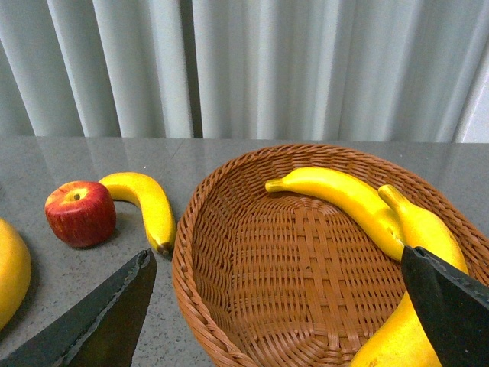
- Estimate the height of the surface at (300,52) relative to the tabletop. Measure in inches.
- roughly 6.4 in
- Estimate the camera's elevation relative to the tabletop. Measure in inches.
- roughly 8.7 in
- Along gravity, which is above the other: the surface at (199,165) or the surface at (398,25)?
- the surface at (398,25)
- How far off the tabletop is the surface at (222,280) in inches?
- roughly 0.6 in
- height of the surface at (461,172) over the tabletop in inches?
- roughly 0.0 in
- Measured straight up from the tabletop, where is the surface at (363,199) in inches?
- roughly 1.8 in
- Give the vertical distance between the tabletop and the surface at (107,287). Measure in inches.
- roughly 6.4 in
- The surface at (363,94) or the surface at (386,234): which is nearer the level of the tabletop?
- the surface at (386,234)
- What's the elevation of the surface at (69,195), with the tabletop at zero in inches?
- roughly 2.2 in
